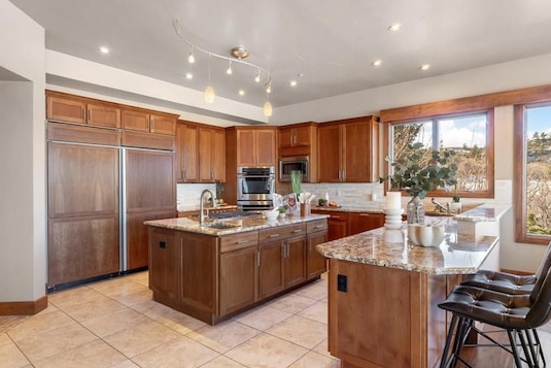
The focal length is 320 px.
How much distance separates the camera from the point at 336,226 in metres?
5.19

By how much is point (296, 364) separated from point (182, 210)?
3.55 metres

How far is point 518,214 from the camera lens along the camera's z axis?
4.21 meters

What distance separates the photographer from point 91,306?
3.16 meters

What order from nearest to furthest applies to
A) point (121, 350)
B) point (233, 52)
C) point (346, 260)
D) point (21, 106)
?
point (346, 260)
point (121, 350)
point (21, 106)
point (233, 52)

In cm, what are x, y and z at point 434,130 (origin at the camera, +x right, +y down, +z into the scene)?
(235, -79, 488)

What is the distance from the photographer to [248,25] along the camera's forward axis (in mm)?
3095

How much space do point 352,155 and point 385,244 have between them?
328 cm

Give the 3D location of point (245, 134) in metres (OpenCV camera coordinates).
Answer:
(-0.56, -0.90, 5.81)

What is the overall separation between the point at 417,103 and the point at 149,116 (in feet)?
12.9

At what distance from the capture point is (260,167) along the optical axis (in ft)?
19.1

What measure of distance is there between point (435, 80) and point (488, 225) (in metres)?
2.63

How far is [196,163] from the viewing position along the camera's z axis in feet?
17.6

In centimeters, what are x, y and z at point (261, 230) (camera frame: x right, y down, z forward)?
(-15, 45, 310)

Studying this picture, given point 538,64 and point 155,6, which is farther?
point 538,64

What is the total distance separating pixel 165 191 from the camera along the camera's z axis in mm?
4573

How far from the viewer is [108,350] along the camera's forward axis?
2.32 metres

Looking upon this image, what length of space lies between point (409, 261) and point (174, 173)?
3.75 meters

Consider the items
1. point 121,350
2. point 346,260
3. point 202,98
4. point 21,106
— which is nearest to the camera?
point 346,260

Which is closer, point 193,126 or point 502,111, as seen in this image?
point 502,111

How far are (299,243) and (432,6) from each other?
8.46 feet

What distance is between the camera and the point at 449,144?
15.7 feet
